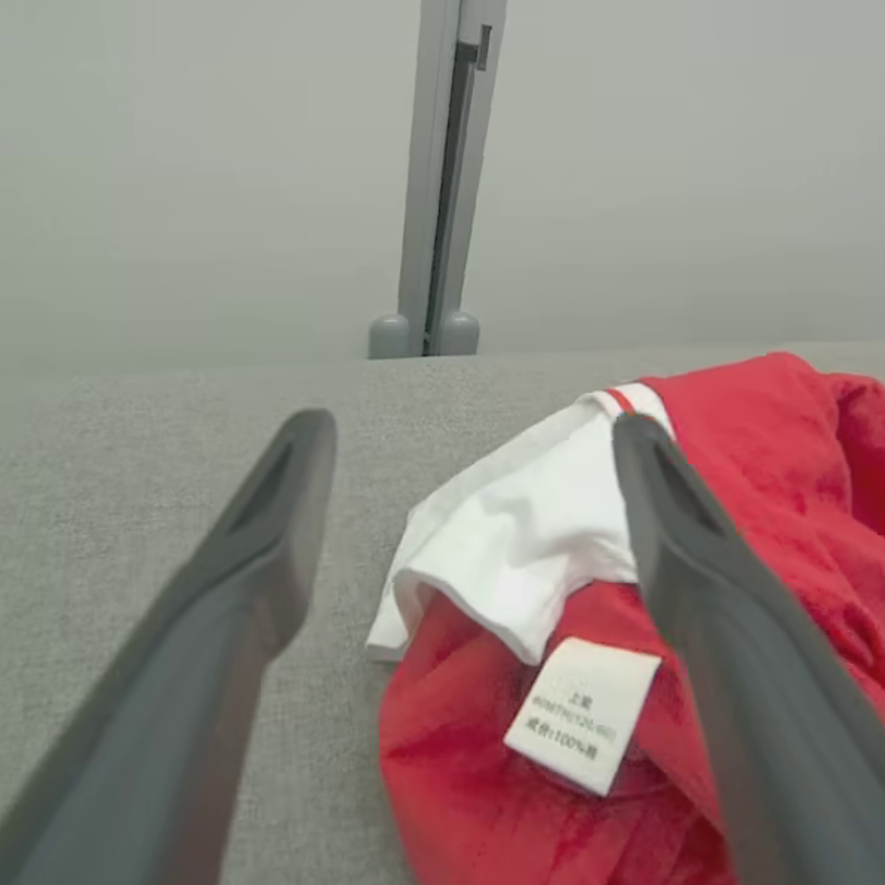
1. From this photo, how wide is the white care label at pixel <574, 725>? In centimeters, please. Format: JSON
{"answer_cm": 2.4}
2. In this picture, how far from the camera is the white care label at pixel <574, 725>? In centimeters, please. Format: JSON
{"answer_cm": 16.0}
